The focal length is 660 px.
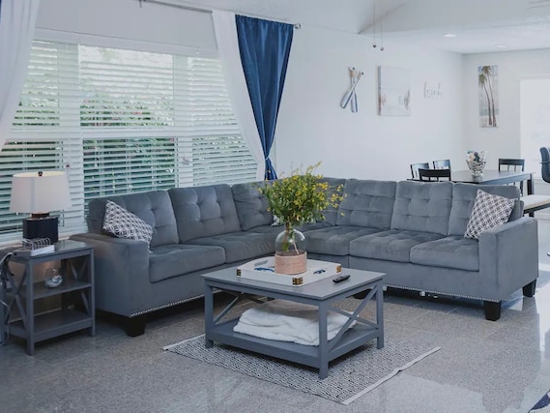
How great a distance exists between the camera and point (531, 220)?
522 cm

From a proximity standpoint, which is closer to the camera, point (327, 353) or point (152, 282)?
point (327, 353)

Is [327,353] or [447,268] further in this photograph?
[447,268]

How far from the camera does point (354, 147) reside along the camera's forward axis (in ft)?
27.0

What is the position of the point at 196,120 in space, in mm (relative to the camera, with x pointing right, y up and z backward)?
(-754, 829, -6390)

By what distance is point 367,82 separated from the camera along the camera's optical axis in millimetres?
8395

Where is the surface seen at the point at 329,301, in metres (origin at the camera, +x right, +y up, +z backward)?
(0.31, -0.54, -3.74)

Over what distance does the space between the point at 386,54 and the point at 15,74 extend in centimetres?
529

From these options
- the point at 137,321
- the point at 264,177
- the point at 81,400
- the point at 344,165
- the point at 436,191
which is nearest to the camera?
the point at 81,400

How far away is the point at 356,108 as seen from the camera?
8202 millimetres

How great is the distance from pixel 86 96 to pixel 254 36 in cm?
205

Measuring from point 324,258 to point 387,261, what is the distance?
603mm

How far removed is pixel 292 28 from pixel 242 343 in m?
4.15

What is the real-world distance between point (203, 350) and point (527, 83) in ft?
25.5

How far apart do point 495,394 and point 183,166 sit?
12.3ft

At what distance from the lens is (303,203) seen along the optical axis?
4088 mm

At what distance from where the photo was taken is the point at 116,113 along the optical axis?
5.66 m

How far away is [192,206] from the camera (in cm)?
571

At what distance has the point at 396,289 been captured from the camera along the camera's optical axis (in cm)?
573

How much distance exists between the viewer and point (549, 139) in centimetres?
1003

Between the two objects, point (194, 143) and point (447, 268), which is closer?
point (447, 268)

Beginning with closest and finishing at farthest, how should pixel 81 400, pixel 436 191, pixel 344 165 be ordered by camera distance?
pixel 81 400
pixel 436 191
pixel 344 165

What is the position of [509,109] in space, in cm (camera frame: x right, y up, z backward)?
(363, 150, -1022)
